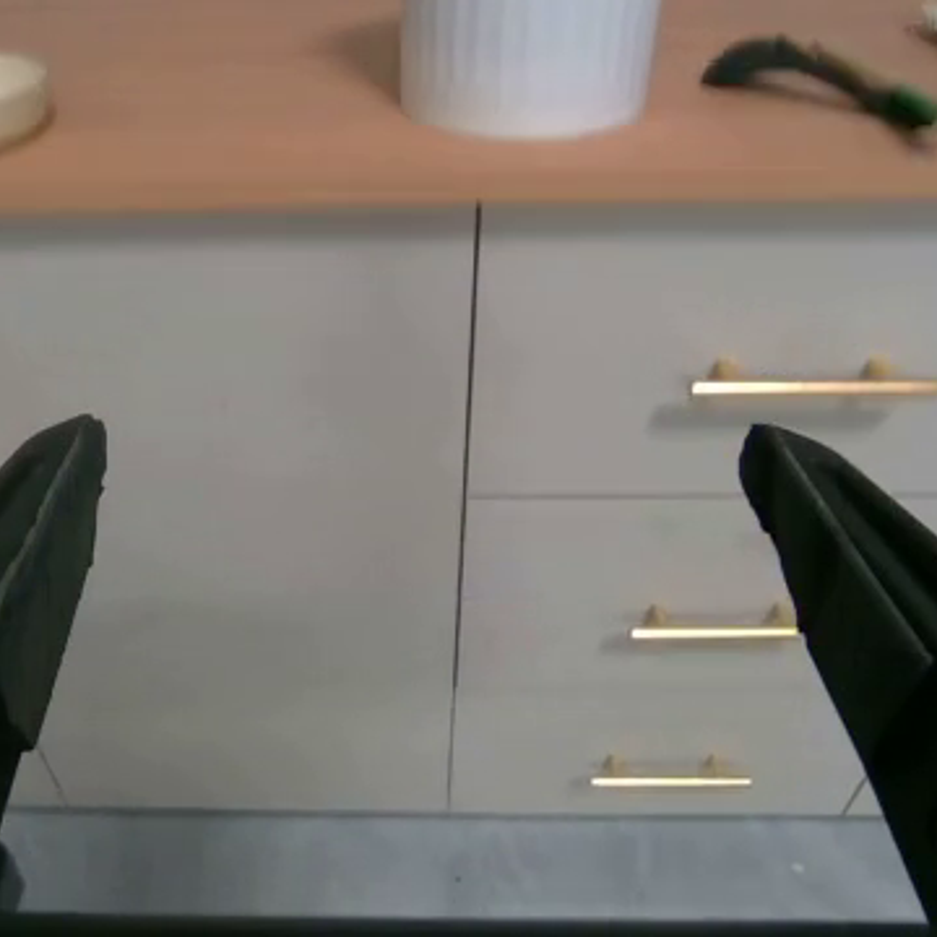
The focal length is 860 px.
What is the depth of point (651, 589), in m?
0.605
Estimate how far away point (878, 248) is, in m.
0.430
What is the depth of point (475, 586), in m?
0.604
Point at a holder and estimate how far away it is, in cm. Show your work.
Location: (529, 63)
Edges: (402, 70), (649, 70)
Size in pixels = 649 - 402 = 247 px
True size ≈ 12.2 cm
Distance from the camera = focal length * true size / size in pixels = 860 * 12.2 / 247 = 42.5 cm
